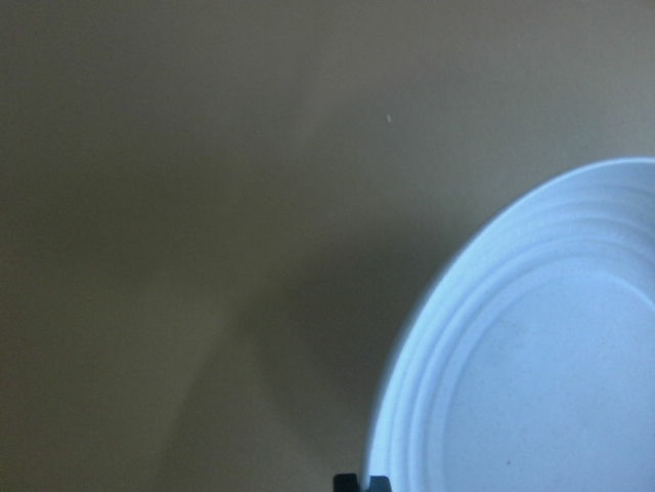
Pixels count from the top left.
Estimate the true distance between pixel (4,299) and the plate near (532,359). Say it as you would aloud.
Two hundred seventeen millimetres.
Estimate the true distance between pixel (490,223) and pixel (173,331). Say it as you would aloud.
One hundred thirty-nine millimetres.
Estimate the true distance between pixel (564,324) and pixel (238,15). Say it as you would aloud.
One hundred ninety-two millimetres.
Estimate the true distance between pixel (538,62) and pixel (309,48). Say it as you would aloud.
One hundred twenty millimetres.
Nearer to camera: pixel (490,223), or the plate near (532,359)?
Pixel (490,223).
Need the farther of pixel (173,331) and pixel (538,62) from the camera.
Pixel (538,62).
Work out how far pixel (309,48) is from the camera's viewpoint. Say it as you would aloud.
Two hundred fourteen millimetres.
